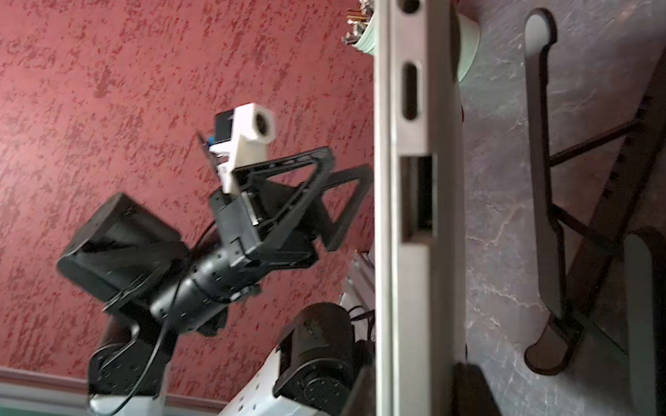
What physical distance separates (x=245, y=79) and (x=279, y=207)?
43.1 centimetres

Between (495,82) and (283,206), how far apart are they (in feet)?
1.061

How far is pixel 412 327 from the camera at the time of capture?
0.235 feet

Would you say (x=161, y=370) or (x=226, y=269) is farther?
(x=161, y=370)

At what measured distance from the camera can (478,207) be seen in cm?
50.4

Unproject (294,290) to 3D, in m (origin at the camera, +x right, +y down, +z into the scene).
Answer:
(-0.058, 0.126, 0.837)

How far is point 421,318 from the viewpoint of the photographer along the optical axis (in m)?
0.071

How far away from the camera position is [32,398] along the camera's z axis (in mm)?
787

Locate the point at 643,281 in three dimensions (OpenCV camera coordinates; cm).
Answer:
(14.8, 3.3, 20.1)

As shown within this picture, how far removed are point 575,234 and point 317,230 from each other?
223 millimetres

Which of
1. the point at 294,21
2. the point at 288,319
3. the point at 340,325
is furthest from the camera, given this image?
the point at 288,319

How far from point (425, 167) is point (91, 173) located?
76.4cm

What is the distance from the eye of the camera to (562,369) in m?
0.335

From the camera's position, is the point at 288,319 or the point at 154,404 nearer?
the point at 154,404

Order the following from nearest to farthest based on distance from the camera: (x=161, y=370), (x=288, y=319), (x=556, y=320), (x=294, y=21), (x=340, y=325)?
(x=556, y=320) → (x=161, y=370) → (x=340, y=325) → (x=294, y=21) → (x=288, y=319)

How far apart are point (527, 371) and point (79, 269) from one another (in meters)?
0.369

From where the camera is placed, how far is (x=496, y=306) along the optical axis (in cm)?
43.1

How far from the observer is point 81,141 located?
2.404 ft

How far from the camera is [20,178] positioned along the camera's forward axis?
0.732 meters

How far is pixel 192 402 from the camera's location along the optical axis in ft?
2.744

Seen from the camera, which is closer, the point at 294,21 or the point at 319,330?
the point at 319,330

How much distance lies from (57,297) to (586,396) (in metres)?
0.734

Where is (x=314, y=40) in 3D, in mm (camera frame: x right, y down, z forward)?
(-28, -264, 751)
